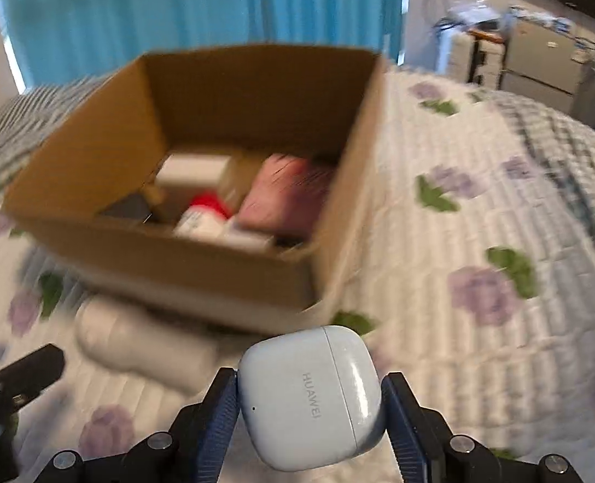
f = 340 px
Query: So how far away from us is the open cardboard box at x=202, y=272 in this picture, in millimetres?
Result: 140 mm.
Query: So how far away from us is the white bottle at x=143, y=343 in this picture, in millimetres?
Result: 179 mm.
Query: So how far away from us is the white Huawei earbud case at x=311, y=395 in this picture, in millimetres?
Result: 94 mm.
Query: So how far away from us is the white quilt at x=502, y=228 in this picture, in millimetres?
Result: 214 mm.
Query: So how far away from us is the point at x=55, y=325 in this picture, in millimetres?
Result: 213 mm.
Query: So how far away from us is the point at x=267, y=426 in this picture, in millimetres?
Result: 92 mm.
